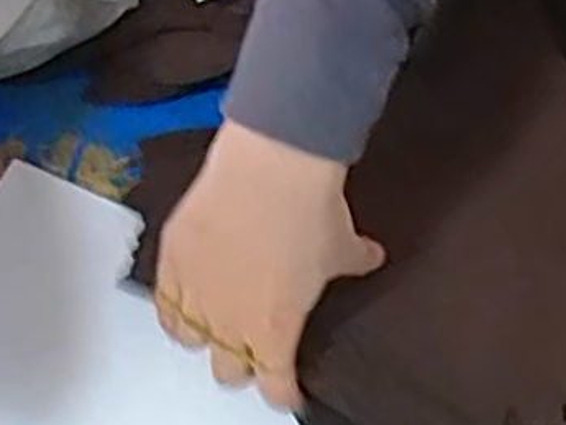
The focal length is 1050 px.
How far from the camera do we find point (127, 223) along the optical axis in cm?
55.2

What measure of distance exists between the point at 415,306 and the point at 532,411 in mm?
76

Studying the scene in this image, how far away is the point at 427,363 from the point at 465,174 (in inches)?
4.28

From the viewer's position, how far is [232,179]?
0.421 metres

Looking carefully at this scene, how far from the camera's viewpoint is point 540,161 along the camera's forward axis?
1.907ft

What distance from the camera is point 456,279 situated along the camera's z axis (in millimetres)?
550

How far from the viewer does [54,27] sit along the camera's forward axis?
60.1 centimetres

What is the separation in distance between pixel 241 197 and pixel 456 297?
0.170 meters

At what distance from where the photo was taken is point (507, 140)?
582 mm

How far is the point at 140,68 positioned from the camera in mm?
612

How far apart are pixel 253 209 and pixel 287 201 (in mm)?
15

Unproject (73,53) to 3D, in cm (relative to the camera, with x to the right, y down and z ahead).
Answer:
(-12.4, -9.4, 61.4)

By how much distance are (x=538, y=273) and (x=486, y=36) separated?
0.141 meters

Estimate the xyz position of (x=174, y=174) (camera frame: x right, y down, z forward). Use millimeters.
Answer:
(-59, -20, 569)

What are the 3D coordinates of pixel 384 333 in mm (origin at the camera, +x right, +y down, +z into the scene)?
(51, 61, 532)

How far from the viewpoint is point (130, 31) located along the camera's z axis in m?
0.614

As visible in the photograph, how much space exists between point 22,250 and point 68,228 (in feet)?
0.087

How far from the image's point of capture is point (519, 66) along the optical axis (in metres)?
0.601
